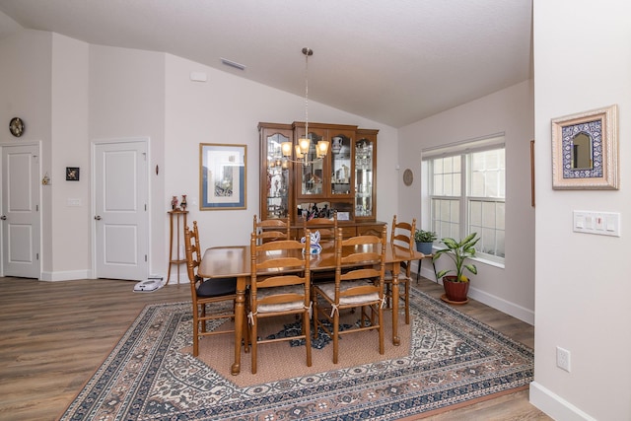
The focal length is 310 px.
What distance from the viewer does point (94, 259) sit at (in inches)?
188

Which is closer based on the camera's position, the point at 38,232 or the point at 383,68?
the point at 383,68

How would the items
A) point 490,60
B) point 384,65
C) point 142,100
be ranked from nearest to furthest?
point 490,60
point 384,65
point 142,100

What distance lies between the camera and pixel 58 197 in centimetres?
463

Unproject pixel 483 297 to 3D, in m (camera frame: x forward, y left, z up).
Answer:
(3.68, -2.00, -1.03)

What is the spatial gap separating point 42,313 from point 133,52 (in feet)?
11.9

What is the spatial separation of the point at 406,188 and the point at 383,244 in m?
2.95

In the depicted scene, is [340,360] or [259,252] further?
[259,252]

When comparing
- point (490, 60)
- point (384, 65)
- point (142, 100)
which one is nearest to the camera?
point (490, 60)

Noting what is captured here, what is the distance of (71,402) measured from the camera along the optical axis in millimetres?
1962

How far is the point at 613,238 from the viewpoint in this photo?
154 cm

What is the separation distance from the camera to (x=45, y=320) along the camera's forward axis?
3.22 meters

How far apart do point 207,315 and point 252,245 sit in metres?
1.73

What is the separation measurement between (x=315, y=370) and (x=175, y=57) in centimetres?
456

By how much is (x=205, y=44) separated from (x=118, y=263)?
135 inches

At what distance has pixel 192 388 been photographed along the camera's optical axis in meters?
2.12

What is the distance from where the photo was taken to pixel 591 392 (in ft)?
5.46

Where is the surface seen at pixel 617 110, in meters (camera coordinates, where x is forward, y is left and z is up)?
(1.51, -1.47, 0.48)

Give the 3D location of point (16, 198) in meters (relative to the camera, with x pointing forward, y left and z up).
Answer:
(4.81, 4.64, 0.18)

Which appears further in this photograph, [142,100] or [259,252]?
[142,100]

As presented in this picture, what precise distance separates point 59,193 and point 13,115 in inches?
55.2

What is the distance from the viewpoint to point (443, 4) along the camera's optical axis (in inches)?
90.0

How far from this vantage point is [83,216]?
474 cm
